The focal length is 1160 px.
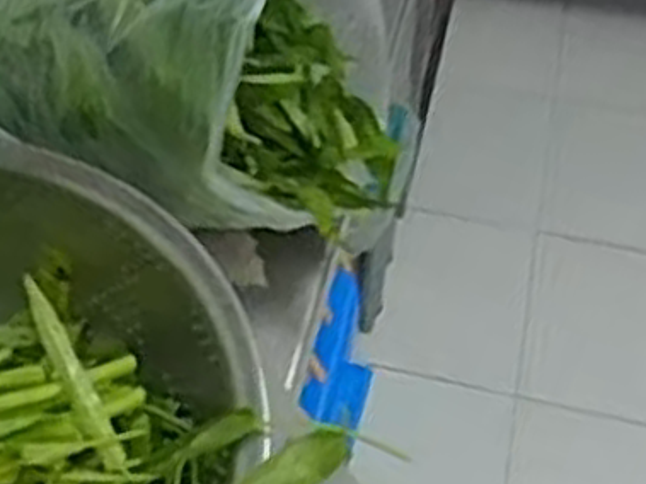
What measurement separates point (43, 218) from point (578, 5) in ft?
5.99

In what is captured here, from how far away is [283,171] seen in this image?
0.58 meters

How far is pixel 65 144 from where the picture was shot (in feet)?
1.84

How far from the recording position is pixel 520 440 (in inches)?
64.43

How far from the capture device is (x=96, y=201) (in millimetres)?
511

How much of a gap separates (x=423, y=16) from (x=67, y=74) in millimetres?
809

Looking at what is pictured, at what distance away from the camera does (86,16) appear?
0.52 metres

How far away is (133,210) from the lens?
0.51m

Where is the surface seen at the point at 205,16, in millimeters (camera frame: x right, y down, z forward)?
(-49, -95, 484)

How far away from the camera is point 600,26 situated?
2.20m

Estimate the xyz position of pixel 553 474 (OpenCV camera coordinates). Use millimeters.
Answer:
(309, 317, 1656)

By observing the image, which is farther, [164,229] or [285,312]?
[285,312]

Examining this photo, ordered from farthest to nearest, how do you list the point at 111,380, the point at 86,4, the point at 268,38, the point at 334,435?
the point at 268,38, the point at 86,4, the point at 111,380, the point at 334,435

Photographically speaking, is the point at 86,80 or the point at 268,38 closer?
the point at 86,80

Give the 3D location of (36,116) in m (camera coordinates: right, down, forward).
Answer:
(-0.143, -0.063, 0.569)

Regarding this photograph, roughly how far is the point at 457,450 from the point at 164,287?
120.5 cm

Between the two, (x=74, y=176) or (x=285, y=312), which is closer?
(x=74, y=176)

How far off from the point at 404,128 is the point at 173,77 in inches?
28.93

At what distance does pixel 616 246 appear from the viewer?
1.83 metres

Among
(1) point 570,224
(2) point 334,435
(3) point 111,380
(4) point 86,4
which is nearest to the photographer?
(2) point 334,435

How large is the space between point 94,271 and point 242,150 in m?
0.10

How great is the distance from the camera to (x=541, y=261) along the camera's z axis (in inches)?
72.36

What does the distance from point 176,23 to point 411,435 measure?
121.2cm
